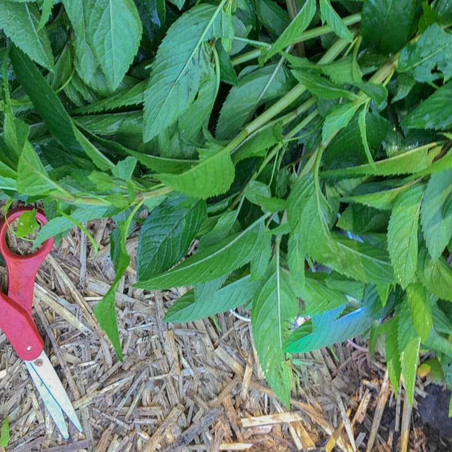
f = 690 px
| camera range to the scissors seen at (x=11, y=308) | 64 cm |
| lens-to-metal scissor blade seen at (x=52, y=393) distance | 66 cm |
| point (x=26, y=295) vs the pointed leaf seen at (x=210, y=261) nearer | the pointed leaf seen at (x=210, y=261) |
| camera-to-serrated green leaf seen at (x=274, y=329) distance | 52 cm |
| point (x=340, y=187) depth (from camera) | 52 cm |
| point (x=442, y=182) depth | 48 cm |
